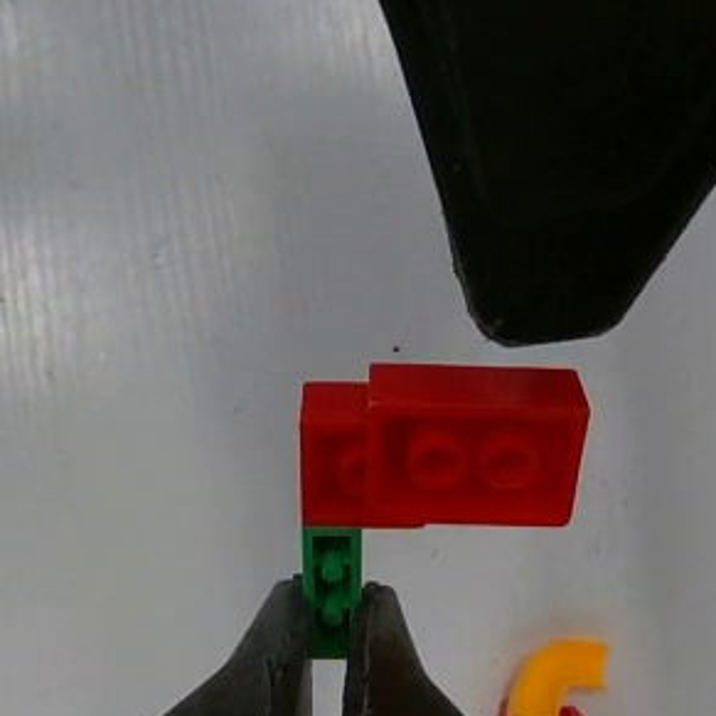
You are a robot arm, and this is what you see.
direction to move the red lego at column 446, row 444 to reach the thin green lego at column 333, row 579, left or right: left
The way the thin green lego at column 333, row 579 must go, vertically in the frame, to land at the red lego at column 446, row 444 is up.
